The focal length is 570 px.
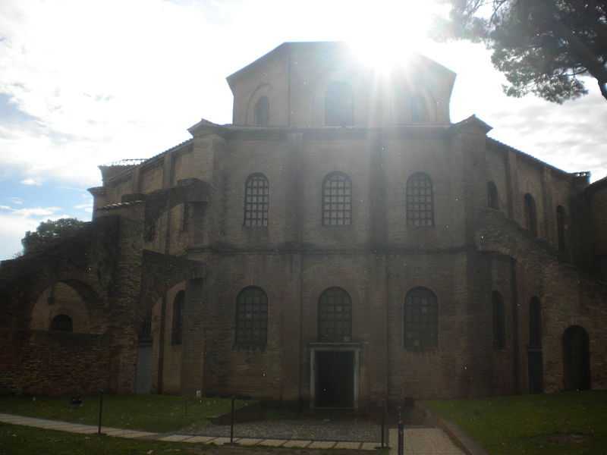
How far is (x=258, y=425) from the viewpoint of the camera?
16656 millimetres

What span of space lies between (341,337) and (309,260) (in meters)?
3.14

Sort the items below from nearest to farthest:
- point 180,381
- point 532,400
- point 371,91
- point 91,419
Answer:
point 91,419 < point 532,400 < point 180,381 < point 371,91

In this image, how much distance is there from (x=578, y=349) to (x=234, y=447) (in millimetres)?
16293

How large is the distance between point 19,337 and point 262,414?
7.98m

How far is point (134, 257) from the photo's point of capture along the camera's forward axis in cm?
1848

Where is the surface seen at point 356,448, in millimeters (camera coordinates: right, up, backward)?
(1103, -4627, -11867)

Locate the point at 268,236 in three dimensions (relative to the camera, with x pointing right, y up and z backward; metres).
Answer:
(-1.35, -0.34, -22.22)

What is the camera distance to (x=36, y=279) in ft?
52.1

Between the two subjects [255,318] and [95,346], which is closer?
[95,346]

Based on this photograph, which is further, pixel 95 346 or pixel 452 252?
pixel 452 252

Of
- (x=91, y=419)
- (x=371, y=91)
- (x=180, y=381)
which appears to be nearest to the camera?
(x=91, y=419)

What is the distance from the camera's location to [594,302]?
18047 millimetres

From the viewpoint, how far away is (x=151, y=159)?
26266mm

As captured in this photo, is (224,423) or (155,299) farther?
(155,299)

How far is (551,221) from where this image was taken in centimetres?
2667

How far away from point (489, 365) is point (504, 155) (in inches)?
360

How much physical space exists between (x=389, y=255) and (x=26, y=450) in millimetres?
14659

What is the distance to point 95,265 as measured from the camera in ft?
57.3

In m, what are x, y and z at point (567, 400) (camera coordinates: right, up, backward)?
(7.51, -4.90, -16.11)

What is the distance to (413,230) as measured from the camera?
21812mm

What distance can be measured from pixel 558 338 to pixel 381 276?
6.31 meters

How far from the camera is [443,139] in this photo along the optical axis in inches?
883
